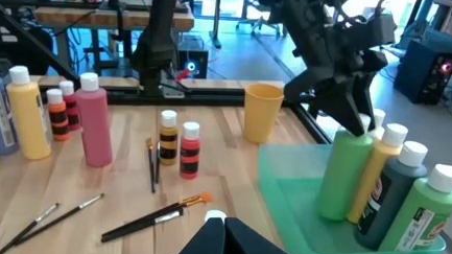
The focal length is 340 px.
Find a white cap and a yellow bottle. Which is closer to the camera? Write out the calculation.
White cap: pixel (446, 175), depth: about 36.9 cm
Yellow bottle: pixel (30, 123), depth: about 57.9 cm
Comparison: 36.9 < 57.9
Answer: white cap
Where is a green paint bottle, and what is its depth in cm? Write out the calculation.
Position in the image: (432, 199)
Opposite edges: (405, 250), (450, 166)
Apparent span = sqrt((450 - 405)^2 + (250 - 166)^2) = 95 px
Actual span: about 11.3 cm
Distance from the camera = focal length * actual span / apparent span = 340 * 11.3 / 95 = 40.4 cm
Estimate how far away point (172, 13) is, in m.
0.72
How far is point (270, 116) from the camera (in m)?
0.69
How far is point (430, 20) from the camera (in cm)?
357.7
